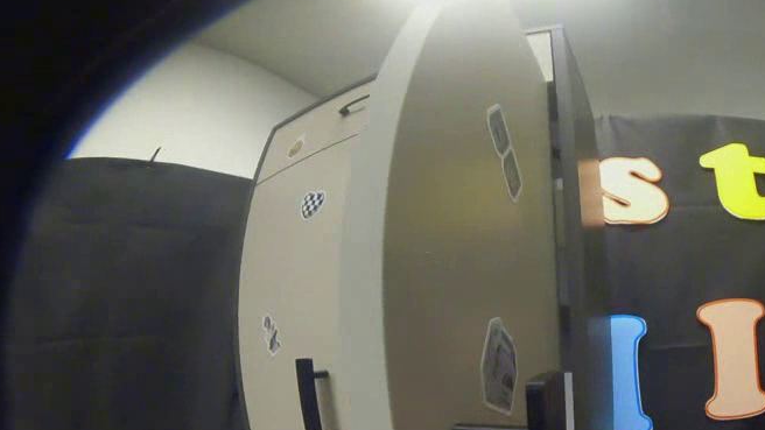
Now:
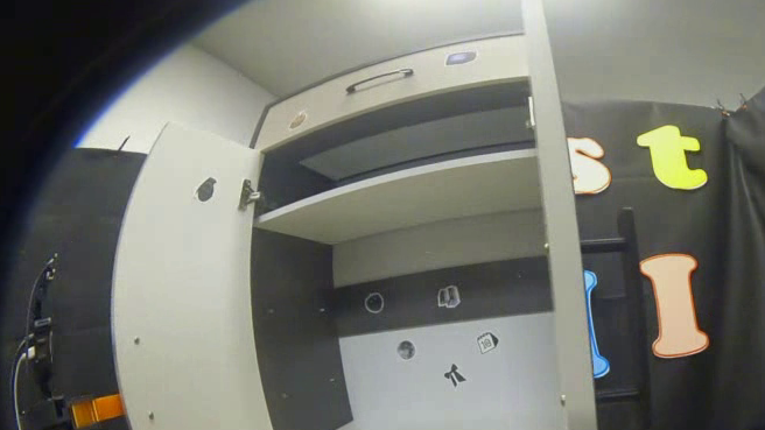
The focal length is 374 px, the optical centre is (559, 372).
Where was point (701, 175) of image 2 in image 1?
out of view
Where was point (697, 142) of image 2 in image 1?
out of view
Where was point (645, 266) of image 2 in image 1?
[703, 312]
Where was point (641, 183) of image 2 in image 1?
[704, 212]
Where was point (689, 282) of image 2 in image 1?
[754, 333]
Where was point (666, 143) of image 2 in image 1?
[732, 165]
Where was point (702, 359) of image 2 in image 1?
[761, 422]
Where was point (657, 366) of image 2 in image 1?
[709, 428]
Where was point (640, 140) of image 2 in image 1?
[703, 160]
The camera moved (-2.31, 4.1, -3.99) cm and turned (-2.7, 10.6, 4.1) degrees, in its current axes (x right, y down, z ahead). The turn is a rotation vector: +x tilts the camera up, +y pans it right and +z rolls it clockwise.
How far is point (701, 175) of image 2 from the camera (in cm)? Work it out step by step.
Same point in image 1: out of view, so can't triangulate
Depth by eye ≈ 35.5 cm
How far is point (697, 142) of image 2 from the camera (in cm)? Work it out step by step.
Same point in image 1: out of view, so can't triangulate
Depth by eye ≈ 34.9 cm
